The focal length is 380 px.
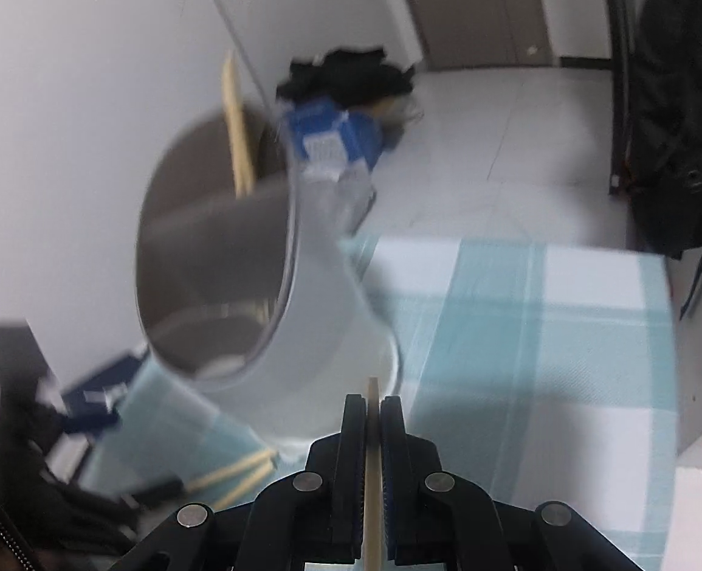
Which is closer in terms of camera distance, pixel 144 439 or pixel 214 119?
pixel 214 119

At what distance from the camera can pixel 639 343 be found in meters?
0.18

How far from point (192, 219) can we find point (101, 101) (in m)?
0.97

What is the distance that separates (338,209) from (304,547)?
3.392 ft

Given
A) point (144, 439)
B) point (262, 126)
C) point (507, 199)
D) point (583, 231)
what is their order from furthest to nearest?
point (507, 199), point (583, 231), point (144, 439), point (262, 126)

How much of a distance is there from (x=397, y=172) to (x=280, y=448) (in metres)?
1.22

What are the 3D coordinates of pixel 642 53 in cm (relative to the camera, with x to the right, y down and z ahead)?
(28.7, -24.6, 23.8)

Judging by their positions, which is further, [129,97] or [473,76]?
[473,76]

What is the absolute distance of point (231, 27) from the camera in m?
1.05

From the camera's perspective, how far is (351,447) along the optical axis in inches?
3.60

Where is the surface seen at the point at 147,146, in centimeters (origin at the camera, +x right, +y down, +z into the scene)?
(-59.0, -40.7, 92.1)

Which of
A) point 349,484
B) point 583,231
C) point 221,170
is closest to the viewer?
point 349,484

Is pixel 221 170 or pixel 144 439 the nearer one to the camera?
pixel 221 170

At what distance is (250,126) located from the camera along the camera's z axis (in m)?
0.16

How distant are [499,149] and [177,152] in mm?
1278

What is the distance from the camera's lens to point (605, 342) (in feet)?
0.63

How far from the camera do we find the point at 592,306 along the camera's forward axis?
21.3 centimetres

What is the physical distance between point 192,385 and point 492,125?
1.55 metres

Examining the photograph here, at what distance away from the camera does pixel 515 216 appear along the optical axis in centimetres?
93.8

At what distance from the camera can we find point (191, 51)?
0.95 meters

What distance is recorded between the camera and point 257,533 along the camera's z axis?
0.06 metres

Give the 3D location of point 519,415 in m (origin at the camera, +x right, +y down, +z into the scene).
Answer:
(0.095, 0.073, 0.188)

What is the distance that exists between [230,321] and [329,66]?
3.963ft
